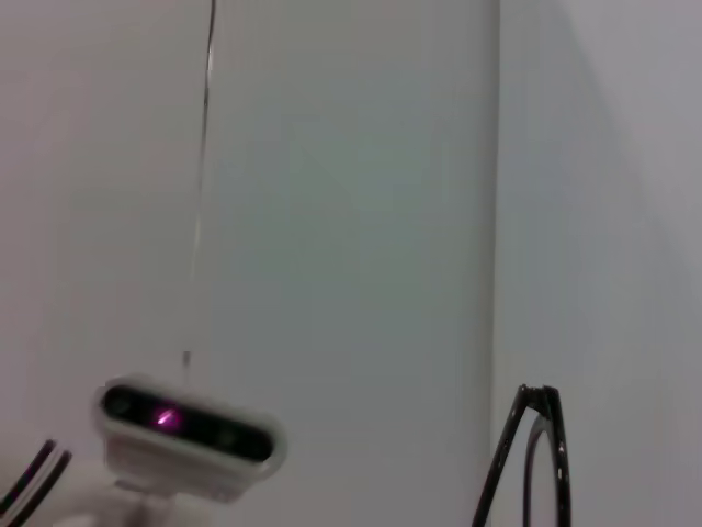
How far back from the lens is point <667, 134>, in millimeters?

I'd estimate 598 millimeters.

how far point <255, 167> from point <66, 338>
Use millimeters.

It comes to 278 millimeters.

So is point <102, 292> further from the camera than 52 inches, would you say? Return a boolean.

False

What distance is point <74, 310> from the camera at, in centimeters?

Point <74, 310> sits about 70.5 centimeters away.

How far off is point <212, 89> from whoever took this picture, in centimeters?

It's about 77.5 centimeters away.

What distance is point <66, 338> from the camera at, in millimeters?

700 millimeters or so.

